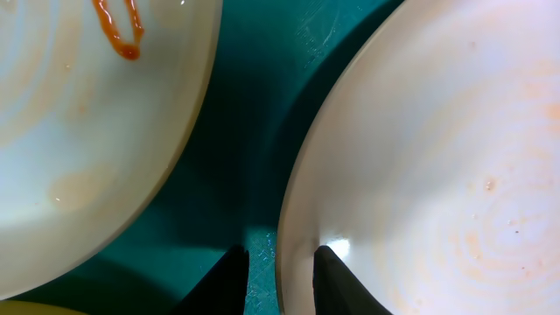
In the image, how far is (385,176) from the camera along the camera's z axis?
0.321 feet

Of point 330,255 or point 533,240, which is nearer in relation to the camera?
point 330,255

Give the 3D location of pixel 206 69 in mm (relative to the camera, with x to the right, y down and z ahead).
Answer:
(-21, -25, 80)

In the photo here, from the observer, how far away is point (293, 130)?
0.306 feet

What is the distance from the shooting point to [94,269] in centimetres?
10.0

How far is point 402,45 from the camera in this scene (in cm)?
8.5

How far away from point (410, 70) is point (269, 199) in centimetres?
6.2

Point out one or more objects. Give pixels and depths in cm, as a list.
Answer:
- smeared pale plate [80, 123]: 8.1 cm

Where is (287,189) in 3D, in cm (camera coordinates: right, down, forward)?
(0.2, 1.0, 9.5)

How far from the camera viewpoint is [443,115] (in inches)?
3.70

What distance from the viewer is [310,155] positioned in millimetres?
92

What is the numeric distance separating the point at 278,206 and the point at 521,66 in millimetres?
93

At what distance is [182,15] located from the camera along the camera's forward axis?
2.93 inches

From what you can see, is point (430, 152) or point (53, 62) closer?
point (53, 62)

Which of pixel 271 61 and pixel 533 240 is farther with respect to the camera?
pixel 533 240

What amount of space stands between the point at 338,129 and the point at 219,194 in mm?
45

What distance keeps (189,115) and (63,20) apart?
39mm

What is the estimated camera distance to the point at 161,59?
7.8cm
